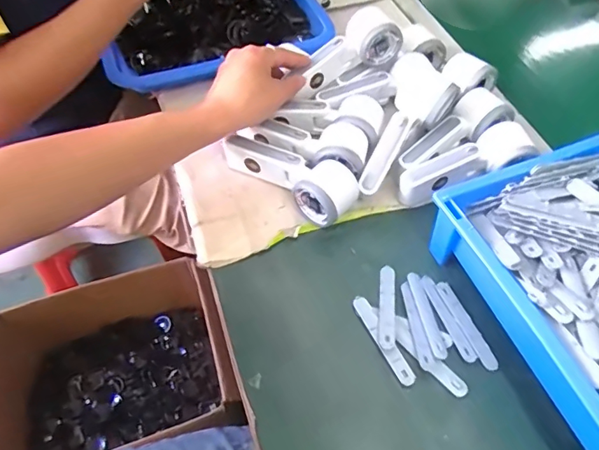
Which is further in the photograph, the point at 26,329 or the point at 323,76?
the point at 26,329

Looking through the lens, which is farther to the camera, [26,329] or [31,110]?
[26,329]

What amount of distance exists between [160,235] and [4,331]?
0.412m

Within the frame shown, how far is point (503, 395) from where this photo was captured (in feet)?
1.403

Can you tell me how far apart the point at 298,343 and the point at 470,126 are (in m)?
0.328

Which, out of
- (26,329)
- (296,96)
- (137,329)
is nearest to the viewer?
(296,96)

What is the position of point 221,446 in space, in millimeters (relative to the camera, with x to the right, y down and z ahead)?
(-94, 270, 587)

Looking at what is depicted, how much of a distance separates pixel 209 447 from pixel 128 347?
1.727 feet

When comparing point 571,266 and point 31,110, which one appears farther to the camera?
point 31,110

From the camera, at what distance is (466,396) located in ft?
1.396

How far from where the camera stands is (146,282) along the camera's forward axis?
993 mm

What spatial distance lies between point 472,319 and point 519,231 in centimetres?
10.1

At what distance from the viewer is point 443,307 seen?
18.60 inches

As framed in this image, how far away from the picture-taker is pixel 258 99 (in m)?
0.513

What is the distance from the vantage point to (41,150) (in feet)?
1.372

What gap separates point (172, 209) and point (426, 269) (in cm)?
42.5

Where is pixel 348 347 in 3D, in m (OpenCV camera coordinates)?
(0.048, 0.117, 0.460)

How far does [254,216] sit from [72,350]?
0.705 meters

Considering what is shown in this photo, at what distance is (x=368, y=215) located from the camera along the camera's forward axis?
0.545 meters

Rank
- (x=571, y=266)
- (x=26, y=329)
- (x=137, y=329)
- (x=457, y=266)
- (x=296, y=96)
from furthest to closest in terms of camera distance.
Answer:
(x=137, y=329)
(x=26, y=329)
(x=296, y=96)
(x=457, y=266)
(x=571, y=266)

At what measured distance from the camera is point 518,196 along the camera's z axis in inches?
17.38

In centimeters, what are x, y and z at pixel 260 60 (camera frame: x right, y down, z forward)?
(-4.1, -17.4, 50.8)

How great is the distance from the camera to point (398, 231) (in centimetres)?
53.3
